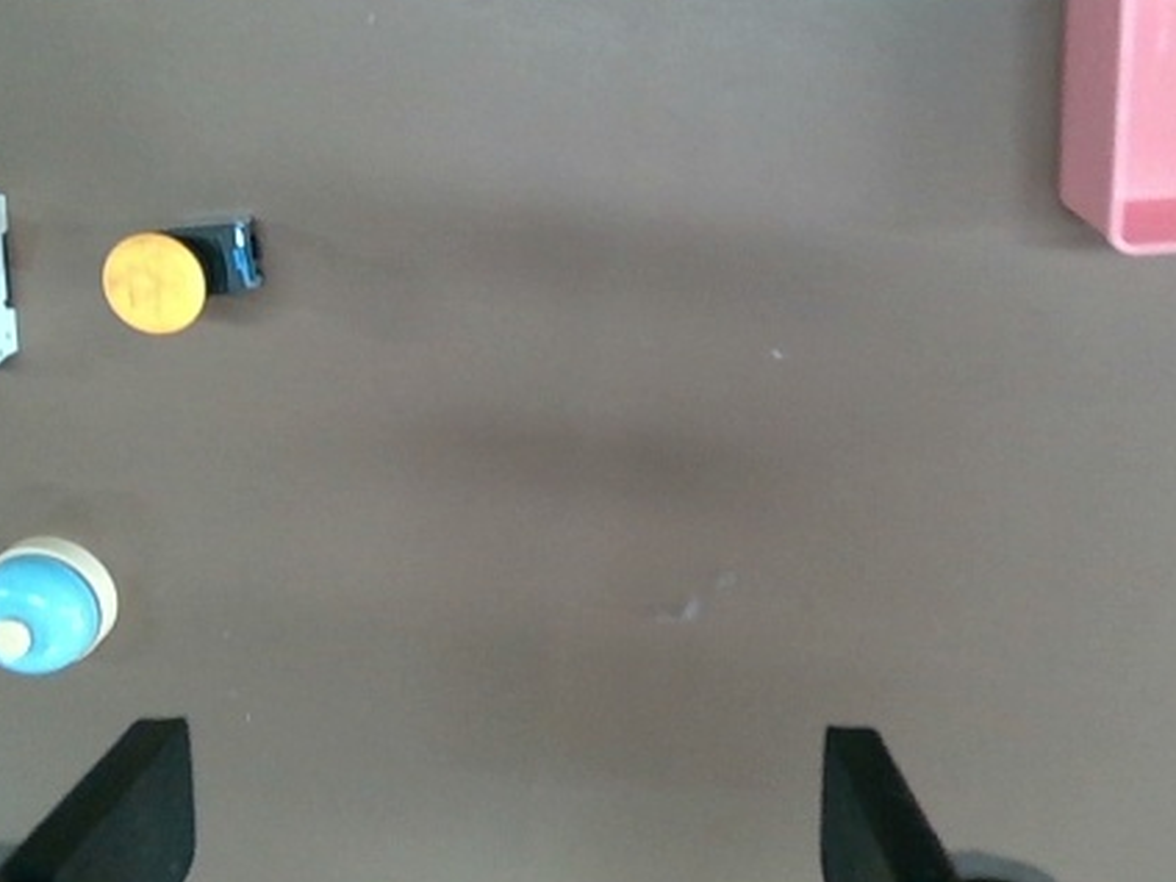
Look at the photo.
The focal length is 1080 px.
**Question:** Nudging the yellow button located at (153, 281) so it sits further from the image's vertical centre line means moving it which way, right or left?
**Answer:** left

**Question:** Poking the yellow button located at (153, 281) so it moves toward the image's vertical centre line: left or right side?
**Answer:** left

